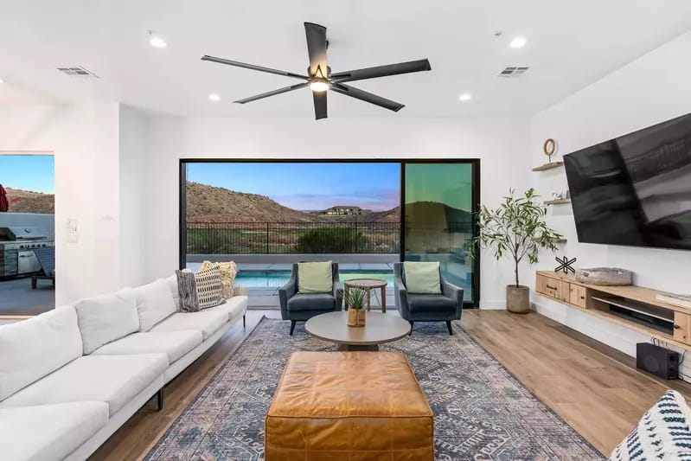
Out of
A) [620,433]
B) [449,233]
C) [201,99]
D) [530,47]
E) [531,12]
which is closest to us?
[620,433]

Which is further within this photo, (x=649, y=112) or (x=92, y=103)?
(x=92, y=103)

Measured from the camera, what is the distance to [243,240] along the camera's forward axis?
11.0 metres

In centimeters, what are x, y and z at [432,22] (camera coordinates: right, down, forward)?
(71, -169, 279)

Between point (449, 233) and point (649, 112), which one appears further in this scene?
point (449, 233)

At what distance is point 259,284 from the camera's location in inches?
319

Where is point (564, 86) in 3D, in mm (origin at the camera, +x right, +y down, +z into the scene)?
(2618, -1728, 4105)

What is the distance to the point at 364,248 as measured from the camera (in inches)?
425

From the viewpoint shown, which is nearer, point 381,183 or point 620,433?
point 620,433

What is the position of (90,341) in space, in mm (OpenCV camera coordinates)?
(-1872, 812, 2518)

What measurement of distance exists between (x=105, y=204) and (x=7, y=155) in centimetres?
175

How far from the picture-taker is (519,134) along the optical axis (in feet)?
17.7

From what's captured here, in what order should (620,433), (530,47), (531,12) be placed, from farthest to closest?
1. (530,47)
2. (531,12)
3. (620,433)

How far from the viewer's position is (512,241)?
534 cm

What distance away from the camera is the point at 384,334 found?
2.92 metres

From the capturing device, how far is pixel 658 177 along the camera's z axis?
2.89 metres

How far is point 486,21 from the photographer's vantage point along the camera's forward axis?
9.08 feet

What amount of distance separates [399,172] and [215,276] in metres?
3.19

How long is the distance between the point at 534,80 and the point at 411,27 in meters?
1.97

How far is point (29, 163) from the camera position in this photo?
558 cm

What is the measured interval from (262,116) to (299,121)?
57 centimetres

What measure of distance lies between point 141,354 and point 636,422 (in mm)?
3451

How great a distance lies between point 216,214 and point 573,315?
10612 millimetres
